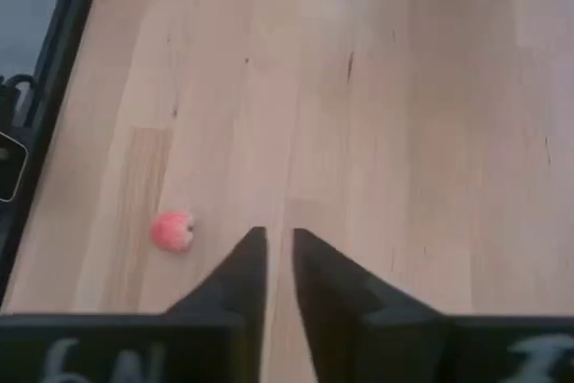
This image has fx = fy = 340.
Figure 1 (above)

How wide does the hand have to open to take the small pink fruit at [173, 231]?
about 2.8 centimeters
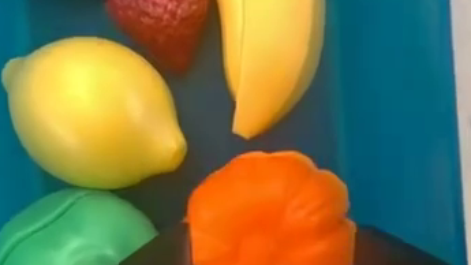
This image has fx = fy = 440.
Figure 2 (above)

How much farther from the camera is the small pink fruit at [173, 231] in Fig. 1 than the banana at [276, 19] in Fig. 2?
10.6 centimeters
